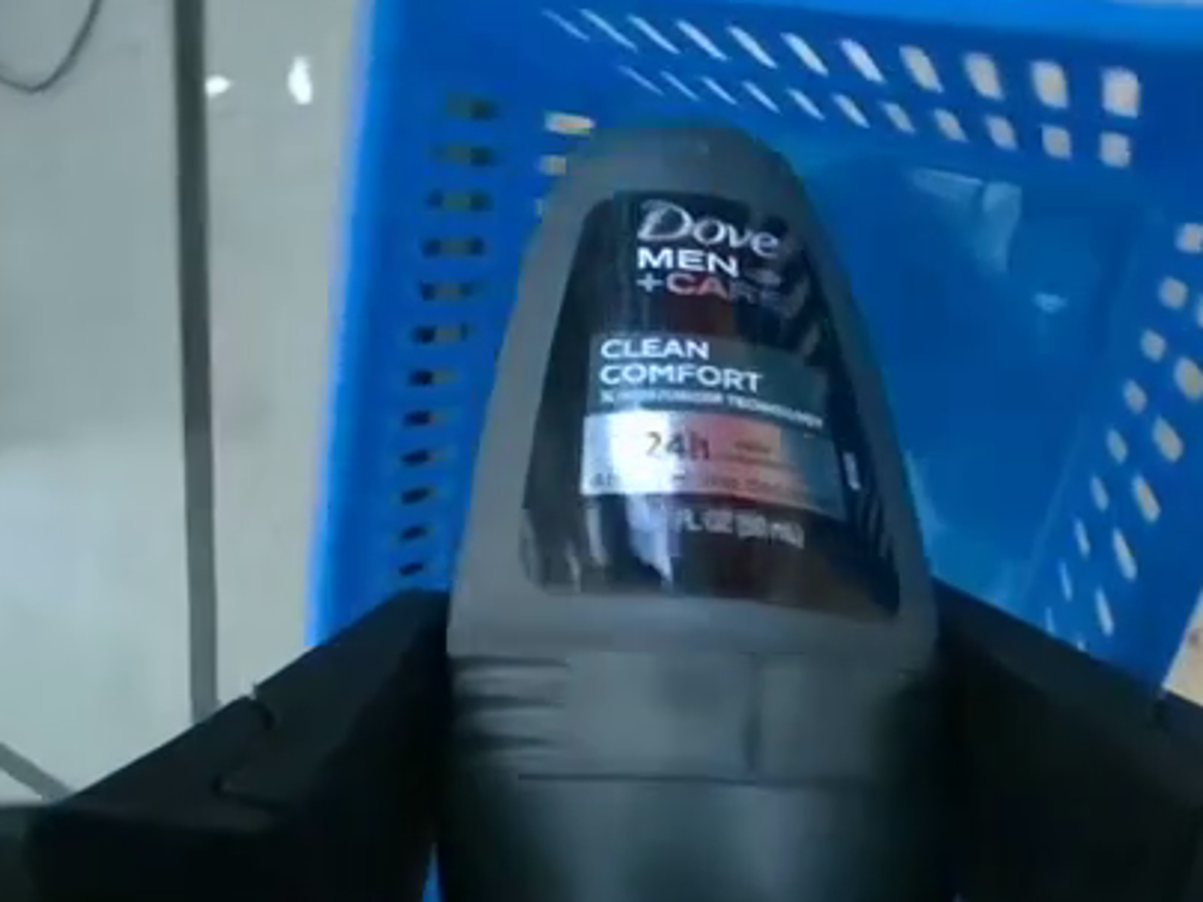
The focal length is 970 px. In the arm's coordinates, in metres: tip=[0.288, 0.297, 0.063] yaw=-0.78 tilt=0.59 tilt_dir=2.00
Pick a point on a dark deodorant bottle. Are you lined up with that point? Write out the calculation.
Dark deodorant bottle: pixel (692, 442)
Going straight down, the gripper lands at: (662, 603)
Error right in the picture ≈ 0.011 m
Error up in the picture ≈ 0.021 m
Picture right, in the arm's axes = (cos(yaw), sin(yaw)) = (cos(-0.78), sin(-0.78)) = (0.711, -0.703)
Picture up, in the arm's axes = (-sin(yaw), cos(yaw)) = (0.703, 0.711)
Move = error right * picture right + error up * picture up = 0.011 * (0.711, -0.703) + 0.021 * (0.703, 0.711) = (0.023, 0.007) m
Target = tip + move = (0.288, 0.297) + (0.023, 0.007) = (0.311, 0.304) m
Distance to move = sqrt(0.023^2 + 0.007^2) = 0.024 m
Lined up (within 0.02 m)? 0.024 >= 0.02, so no
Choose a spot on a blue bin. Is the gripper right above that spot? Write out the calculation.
Blue bin: pixel (1162, 221)
Going straight down, the gripper lands at: (662, 603)
Error right in the picture ≈ 0.045 m
Error up in the picture ≈ 0.044 m
Picture right, in the arm's axes = (cos(yaw), sin(yaw)) = (cos(-0.78), sin(-0.78)) = (0.711, -0.703)
Picture up, in the arm's axes = (-sin(yaw), cos(yaw)) = (0.703, 0.711)
Move = error right * picture right + error up * picture up = 0.045 * (0.711, -0.703) + 0.044 * (0.703, 0.711) = (0.063, 0.000) m
Target = tip + move = (0.288, 0.297) + (0.063, 0.000) = (0.351, 0.297) m
Distance to move = sqrt(0.063^2 + 0.000^2) = 0.063 m
Lined up (within 0.02 m)? 0.063 >= 0.02, so no
